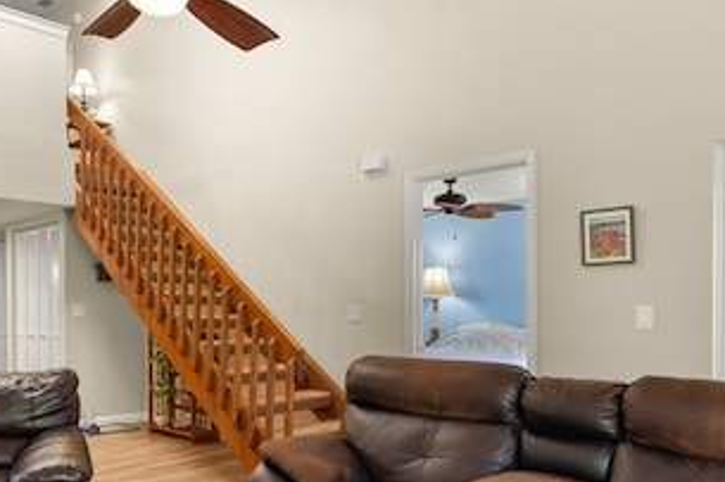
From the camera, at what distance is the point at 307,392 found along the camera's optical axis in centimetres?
453

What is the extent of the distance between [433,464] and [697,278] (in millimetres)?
1645

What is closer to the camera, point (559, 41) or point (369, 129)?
point (559, 41)

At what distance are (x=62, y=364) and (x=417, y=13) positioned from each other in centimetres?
424

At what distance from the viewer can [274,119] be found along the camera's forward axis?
5145 millimetres

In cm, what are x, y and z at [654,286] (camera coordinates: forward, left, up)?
(348, -143, -25)

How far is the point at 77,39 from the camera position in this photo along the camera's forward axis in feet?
24.8

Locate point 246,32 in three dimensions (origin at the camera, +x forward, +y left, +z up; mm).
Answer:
(3101, 568, 968)

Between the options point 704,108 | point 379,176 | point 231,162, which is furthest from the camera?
point 231,162

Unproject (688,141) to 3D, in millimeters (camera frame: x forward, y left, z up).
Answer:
(3461, -1536, 457)

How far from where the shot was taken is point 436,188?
4.41 metres

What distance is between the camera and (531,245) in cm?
389

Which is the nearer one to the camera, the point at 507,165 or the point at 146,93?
the point at 507,165

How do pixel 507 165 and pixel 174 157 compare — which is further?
pixel 174 157

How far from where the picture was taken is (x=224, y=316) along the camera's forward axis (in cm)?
436

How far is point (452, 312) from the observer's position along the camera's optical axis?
4.38 m

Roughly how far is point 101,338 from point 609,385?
486 cm

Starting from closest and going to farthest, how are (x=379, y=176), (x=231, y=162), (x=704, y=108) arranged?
(x=704, y=108) → (x=379, y=176) → (x=231, y=162)

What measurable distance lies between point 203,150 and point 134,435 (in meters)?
2.65

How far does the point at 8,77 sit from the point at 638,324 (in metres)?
4.57

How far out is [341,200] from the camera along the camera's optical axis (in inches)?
186

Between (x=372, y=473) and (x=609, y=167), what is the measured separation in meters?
2.06

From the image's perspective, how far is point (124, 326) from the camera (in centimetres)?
615
